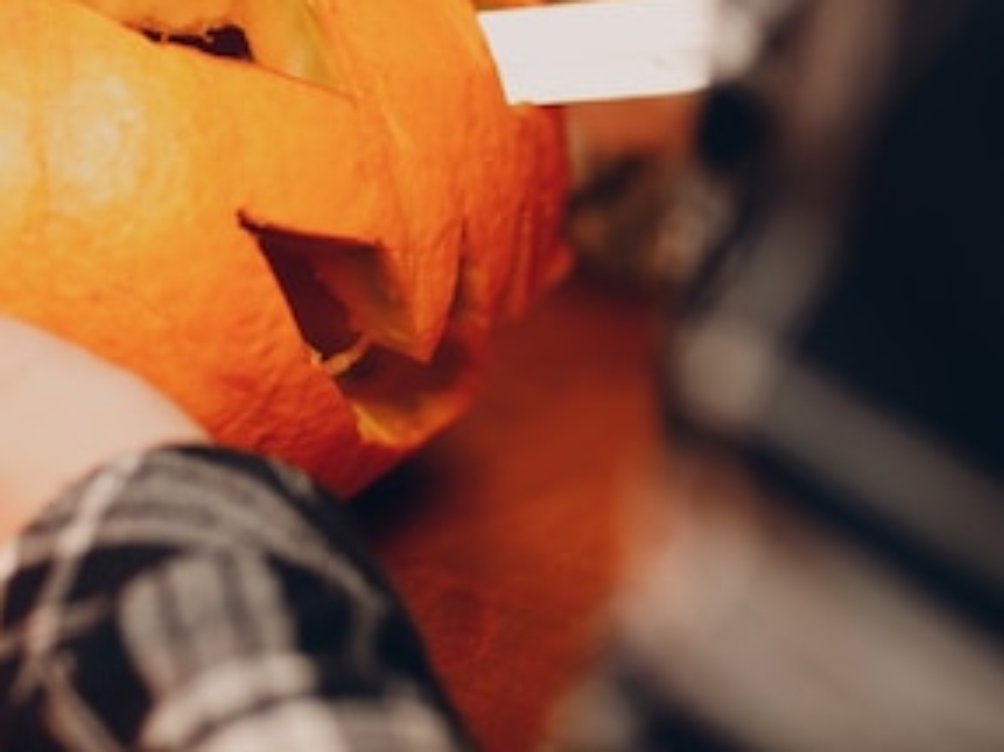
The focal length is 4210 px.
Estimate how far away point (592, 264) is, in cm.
116.9
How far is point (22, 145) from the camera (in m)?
0.95
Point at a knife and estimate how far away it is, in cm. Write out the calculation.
Position in the image: (603, 47)
Edges: (491, 54), (711, 40)
Size in pixels = √((711 − 491)² + (54 − 40)²) = 220 px
Real size ≈ 5.2 cm
Distance from the camera = focal length × real size ÷ size in pixels = 4210 × 5.2 ÷ 220 = 99.5 cm
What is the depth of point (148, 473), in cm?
87.1
